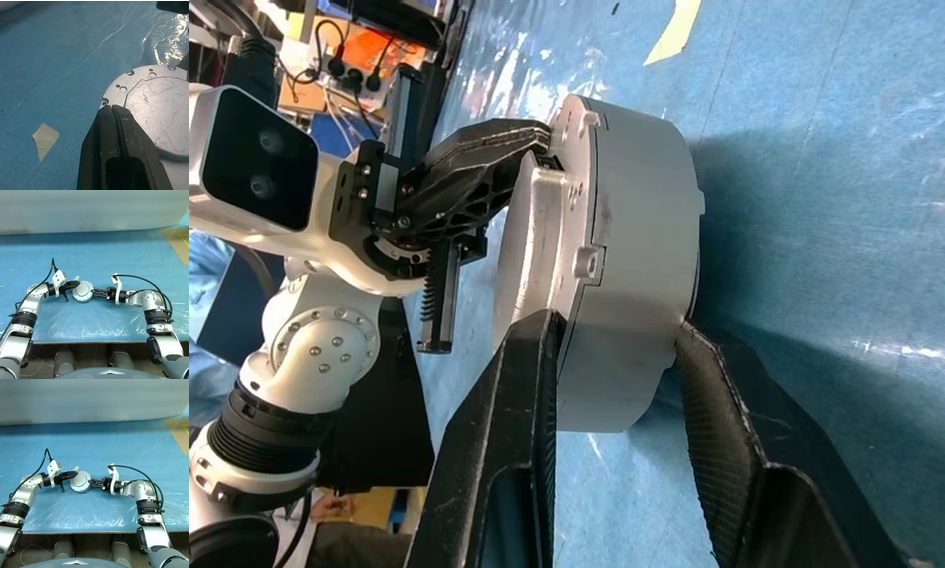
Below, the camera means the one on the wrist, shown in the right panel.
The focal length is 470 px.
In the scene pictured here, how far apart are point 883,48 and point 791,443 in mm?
81

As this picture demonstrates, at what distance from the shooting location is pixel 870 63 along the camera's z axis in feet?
0.304

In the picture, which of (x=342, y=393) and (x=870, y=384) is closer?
(x=870, y=384)

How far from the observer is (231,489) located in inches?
10.05

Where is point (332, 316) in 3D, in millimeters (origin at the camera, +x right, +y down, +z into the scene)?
(-123, 16, 250)

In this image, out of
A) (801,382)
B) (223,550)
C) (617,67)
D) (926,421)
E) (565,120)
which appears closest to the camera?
(926,421)

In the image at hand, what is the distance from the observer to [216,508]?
25.8 centimetres

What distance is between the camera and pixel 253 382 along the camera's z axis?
0.248 meters

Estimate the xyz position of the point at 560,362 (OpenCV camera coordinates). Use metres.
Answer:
(0.000, 0.016, 0.097)

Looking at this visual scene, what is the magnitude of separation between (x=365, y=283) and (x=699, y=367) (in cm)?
16.9

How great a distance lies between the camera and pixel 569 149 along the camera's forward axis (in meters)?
0.113

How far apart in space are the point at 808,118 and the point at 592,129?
49 mm

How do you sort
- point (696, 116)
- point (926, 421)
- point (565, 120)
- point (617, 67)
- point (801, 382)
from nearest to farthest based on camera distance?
1. point (926, 421)
2. point (801, 382)
3. point (565, 120)
4. point (696, 116)
5. point (617, 67)

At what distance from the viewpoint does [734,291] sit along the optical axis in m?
0.114

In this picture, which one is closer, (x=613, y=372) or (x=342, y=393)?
(x=613, y=372)

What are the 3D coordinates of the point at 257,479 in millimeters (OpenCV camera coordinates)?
(-168, 107, 258)

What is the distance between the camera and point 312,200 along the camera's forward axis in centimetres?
18.3

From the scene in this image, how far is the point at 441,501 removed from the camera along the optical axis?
5.8 cm

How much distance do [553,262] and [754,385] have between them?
0.164 feet

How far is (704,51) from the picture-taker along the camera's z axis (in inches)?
5.67

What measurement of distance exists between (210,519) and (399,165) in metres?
0.230

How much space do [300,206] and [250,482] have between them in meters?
0.177

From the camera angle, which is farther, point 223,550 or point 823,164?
point 223,550
